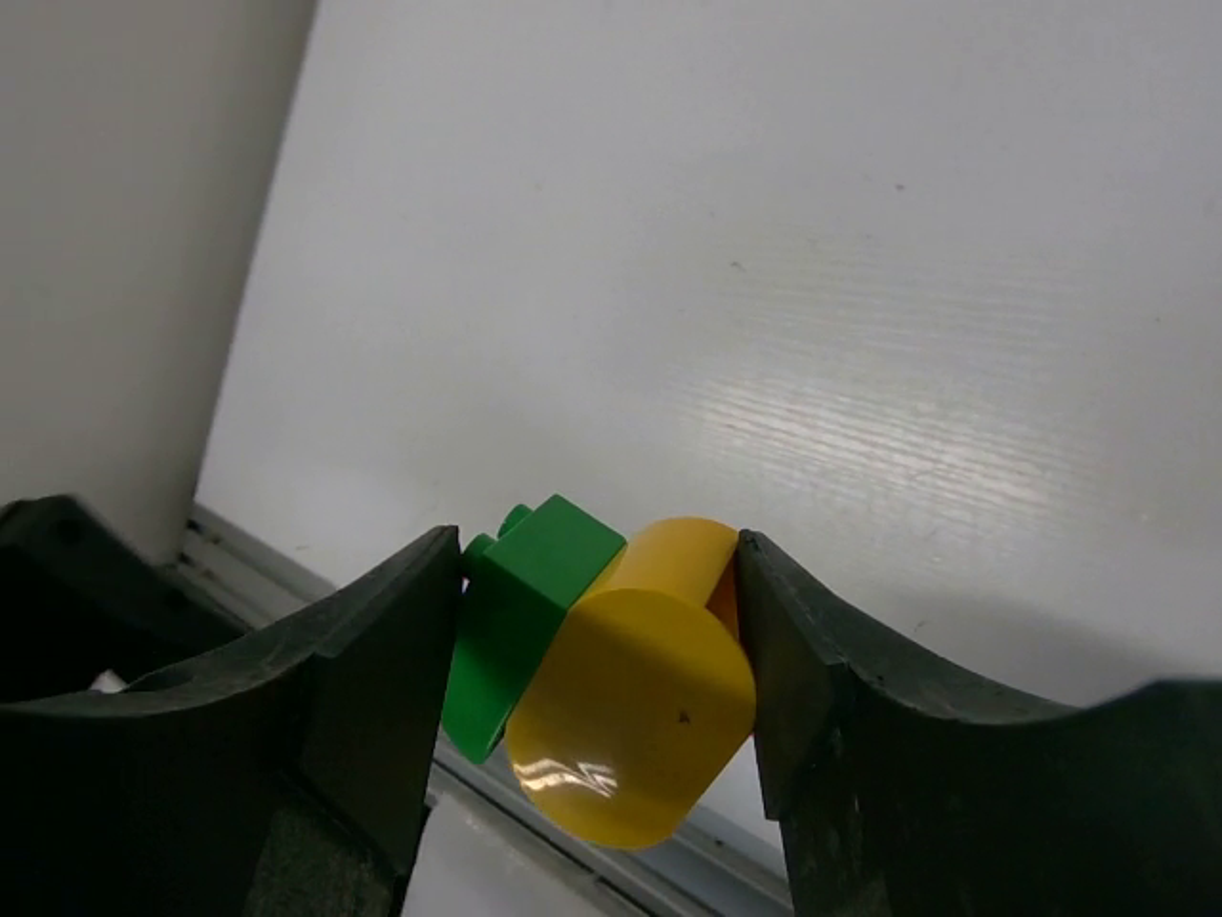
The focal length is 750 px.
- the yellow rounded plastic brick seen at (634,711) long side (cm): 6.0
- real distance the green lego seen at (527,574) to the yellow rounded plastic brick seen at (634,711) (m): 0.032
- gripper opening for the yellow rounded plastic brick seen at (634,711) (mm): 37
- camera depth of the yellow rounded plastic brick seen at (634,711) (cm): 13.5
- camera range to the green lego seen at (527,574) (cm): 14.1
